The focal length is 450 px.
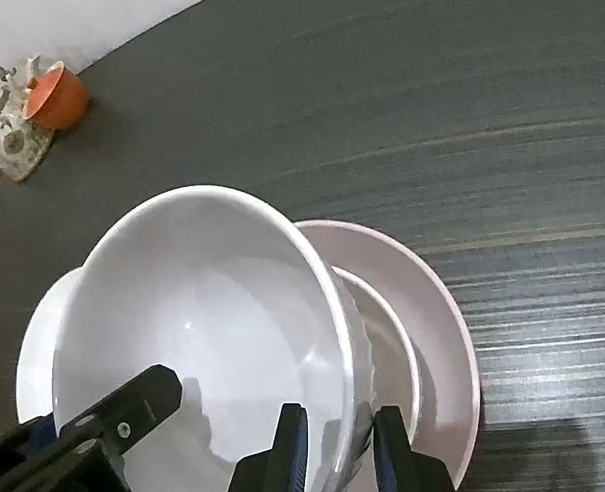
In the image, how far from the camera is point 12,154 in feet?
1.61

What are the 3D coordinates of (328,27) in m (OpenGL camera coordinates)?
(0.019, 0.190, -0.360)

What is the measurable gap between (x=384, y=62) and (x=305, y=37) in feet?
0.29

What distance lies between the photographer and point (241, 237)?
0.457ft

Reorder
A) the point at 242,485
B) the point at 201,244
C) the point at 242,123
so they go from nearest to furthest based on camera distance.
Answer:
1. the point at 242,485
2. the point at 201,244
3. the point at 242,123

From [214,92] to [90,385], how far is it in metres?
0.31

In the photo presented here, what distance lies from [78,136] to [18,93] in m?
0.12

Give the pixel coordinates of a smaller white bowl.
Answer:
(389, 334)

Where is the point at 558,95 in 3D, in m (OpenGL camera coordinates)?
(0.159, 0.101, -0.245)

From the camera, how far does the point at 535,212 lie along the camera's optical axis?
0.23 meters

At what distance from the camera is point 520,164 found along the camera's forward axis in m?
0.24

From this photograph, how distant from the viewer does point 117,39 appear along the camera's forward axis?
0.53 m

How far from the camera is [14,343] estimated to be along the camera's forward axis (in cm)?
40.5

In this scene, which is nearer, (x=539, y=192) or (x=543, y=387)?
(x=543, y=387)

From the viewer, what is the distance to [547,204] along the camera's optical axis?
0.23m

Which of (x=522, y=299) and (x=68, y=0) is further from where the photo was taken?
(x=68, y=0)

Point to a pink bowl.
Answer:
(434, 302)

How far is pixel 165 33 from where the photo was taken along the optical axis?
0.49 metres

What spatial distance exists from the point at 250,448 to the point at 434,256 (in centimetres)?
14.6
